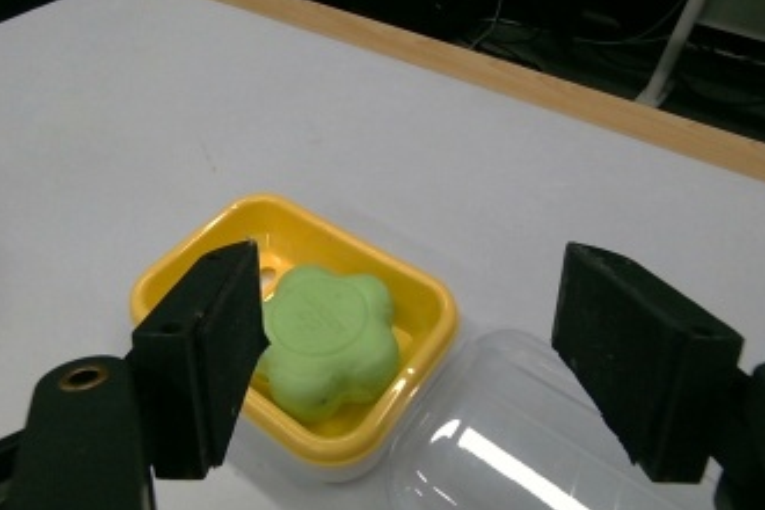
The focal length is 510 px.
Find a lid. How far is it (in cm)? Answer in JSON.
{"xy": [511, 467], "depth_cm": 20.2}
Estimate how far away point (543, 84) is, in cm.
41.5
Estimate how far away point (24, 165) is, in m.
0.34
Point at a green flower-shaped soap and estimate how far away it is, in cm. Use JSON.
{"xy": [328, 365], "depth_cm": 18.7}
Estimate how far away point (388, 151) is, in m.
0.34
